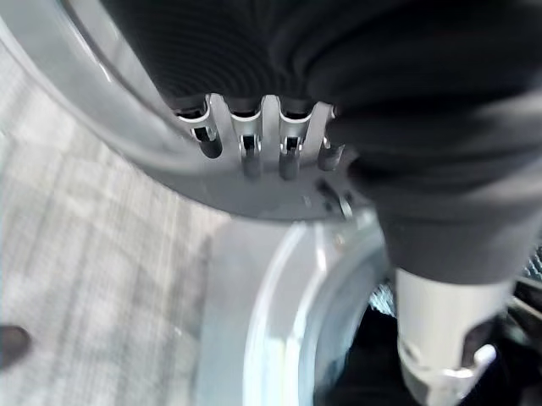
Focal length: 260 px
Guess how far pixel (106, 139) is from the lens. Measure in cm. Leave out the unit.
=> 18.2
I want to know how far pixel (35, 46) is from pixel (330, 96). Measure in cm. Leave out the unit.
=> 20.4
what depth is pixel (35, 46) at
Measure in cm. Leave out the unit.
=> 15.9
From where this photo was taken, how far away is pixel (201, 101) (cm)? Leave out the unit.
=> 9.7
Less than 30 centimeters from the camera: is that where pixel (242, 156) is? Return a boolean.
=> True
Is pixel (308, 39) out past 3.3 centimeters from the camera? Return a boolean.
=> True
